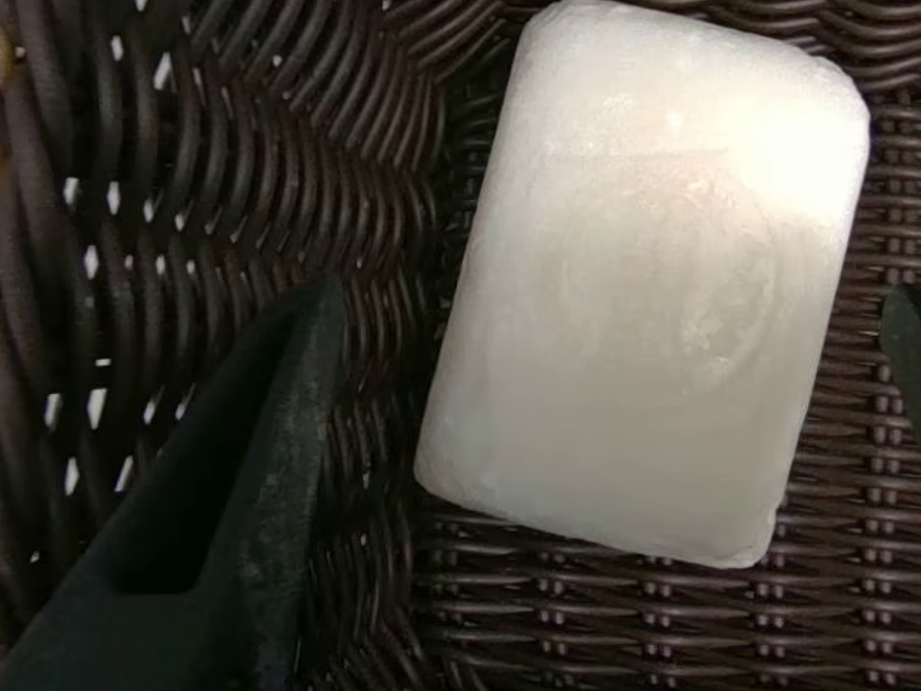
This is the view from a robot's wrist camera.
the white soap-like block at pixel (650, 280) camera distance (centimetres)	14.7
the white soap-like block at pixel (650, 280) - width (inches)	2.4
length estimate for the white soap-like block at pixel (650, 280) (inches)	3.4
